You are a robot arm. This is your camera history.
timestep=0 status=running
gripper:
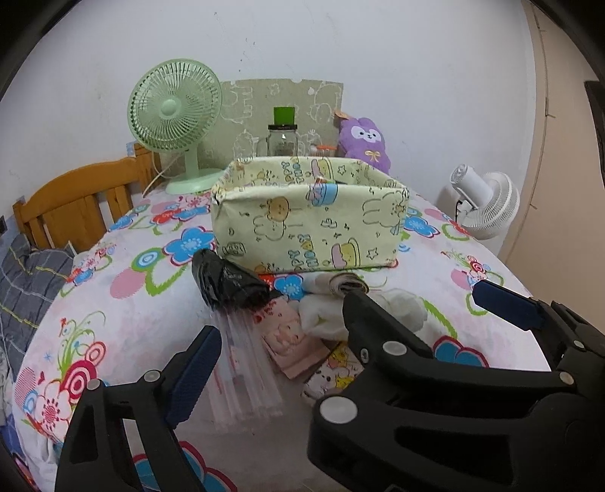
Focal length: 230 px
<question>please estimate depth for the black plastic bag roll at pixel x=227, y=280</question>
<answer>Approximately 6.8 inches.</answer>
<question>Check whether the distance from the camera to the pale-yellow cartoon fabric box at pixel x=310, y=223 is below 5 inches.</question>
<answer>Nope.</answer>
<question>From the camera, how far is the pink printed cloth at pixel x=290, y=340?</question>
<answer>Approximately 6.9 inches.</answer>
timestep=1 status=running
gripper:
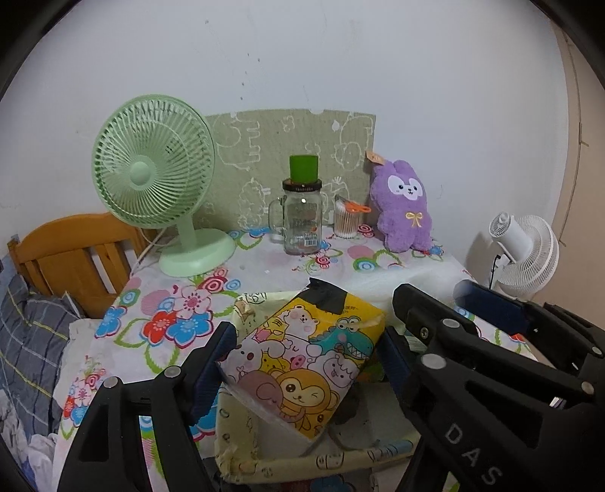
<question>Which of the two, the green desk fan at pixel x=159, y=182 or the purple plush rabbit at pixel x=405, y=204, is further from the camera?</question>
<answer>The purple plush rabbit.</answer>
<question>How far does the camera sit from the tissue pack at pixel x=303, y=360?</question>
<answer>Approximately 3.6 inches.</answer>
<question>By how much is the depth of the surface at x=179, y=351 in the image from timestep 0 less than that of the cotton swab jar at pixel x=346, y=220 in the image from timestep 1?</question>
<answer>13.0 inches.</answer>
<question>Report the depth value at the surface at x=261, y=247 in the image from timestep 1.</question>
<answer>Approximately 19.1 inches.</answer>
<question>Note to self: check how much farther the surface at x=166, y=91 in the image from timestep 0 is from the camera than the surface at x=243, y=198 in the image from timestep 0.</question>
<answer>Approximately 4.5 inches.</answer>
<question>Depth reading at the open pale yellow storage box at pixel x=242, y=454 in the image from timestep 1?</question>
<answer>Approximately 3.9 inches.</answer>
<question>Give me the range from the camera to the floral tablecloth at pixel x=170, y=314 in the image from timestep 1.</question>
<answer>Approximately 12.4 inches.</answer>
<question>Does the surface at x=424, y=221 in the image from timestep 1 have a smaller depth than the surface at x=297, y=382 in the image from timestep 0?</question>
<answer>Nope.</answer>
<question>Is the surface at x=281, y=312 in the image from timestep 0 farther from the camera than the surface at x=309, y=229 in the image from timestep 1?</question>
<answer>Nope.</answer>
